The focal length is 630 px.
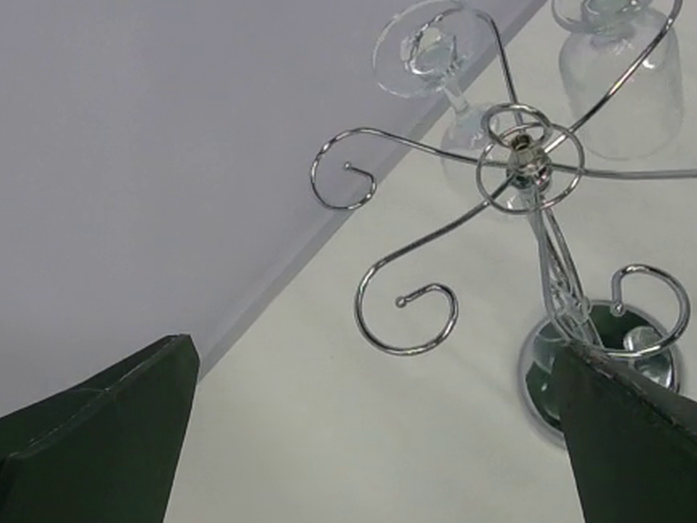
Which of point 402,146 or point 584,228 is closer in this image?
point 584,228

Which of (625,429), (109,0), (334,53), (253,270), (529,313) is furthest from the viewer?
(253,270)

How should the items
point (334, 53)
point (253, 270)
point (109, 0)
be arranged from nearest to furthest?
point (109, 0) → point (334, 53) → point (253, 270)

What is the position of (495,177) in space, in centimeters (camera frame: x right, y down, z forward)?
(8.2, -4.6, 34.5)

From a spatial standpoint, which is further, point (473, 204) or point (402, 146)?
point (402, 146)

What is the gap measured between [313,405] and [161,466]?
56.9cm

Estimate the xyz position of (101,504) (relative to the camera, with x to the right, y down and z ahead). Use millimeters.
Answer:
(-40, 39, 101)

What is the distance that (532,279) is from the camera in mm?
645

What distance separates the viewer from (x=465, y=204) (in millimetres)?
730

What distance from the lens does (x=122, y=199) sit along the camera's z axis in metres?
0.635

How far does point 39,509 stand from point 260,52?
625 millimetres

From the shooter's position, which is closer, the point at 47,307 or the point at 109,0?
the point at 109,0

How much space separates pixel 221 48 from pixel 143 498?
1.884 ft

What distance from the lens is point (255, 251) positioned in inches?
30.52

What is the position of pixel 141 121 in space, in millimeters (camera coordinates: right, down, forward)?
(-199, -135, 610)

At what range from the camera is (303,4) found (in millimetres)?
658

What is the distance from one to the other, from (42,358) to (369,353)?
0.346 meters

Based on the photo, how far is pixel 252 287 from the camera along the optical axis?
79.6cm

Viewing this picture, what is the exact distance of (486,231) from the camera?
0.700 meters

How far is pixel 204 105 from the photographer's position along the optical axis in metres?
0.643

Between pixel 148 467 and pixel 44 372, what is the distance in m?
0.625

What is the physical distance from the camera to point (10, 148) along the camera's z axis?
1.798ft

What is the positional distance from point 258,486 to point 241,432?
0.227ft
